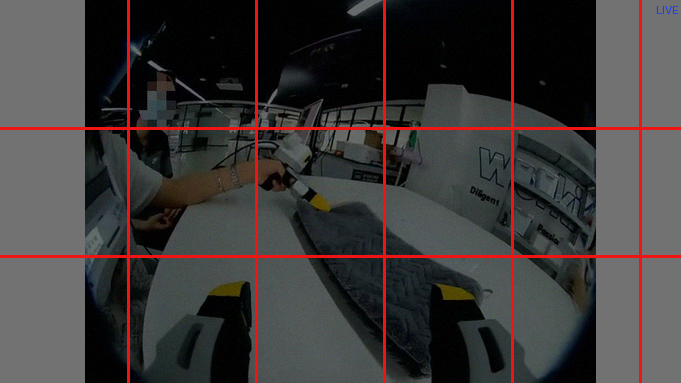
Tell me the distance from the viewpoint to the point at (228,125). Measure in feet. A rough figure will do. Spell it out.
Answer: fifteen feet
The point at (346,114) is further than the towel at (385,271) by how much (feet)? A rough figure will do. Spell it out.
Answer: sixteen feet
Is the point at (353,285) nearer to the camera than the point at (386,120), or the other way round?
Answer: the point at (353,285)
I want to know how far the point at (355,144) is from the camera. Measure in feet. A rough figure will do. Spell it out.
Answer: seven feet
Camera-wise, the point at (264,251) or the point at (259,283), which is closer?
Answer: the point at (259,283)
